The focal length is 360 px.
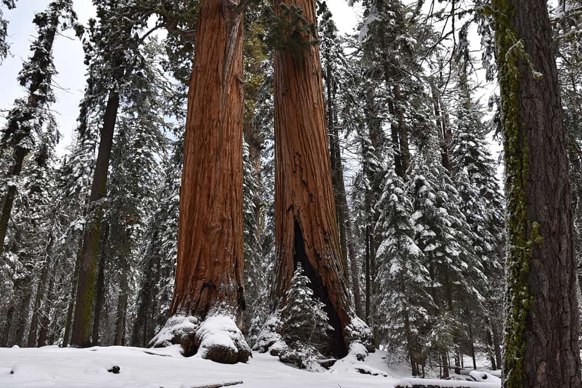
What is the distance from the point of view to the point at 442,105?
15.5 metres

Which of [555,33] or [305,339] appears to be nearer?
[305,339]

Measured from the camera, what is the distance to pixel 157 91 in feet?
47.9

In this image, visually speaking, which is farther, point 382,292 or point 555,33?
point 382,292

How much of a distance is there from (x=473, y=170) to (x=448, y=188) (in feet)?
21.1

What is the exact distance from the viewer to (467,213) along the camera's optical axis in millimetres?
16809

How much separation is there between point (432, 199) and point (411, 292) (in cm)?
336

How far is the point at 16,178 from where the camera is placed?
13.4m

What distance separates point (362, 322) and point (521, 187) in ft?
14.8

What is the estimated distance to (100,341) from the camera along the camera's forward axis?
2831 cm

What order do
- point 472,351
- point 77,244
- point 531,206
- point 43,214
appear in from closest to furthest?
point 531,206 < point 472,351 < point 77,244 < point 43,214

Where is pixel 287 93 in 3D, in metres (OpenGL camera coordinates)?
(-0.09, 2.11, -7.56)

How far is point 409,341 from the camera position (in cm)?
808

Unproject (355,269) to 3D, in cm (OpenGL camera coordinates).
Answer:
(236, -274, -1307)

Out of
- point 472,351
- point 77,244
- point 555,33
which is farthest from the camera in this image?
point 77,244

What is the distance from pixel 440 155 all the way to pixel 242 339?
12793mm

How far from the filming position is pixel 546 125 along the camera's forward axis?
2265 millimetres

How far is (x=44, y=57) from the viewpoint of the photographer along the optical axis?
48.1ft

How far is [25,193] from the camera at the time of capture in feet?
51.8

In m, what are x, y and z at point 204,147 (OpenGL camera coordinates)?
(-1.40, 0.75, -5.73)

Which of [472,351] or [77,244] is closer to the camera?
[472,351]

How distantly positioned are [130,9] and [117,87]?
11.3ft

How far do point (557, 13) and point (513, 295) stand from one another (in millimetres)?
5716
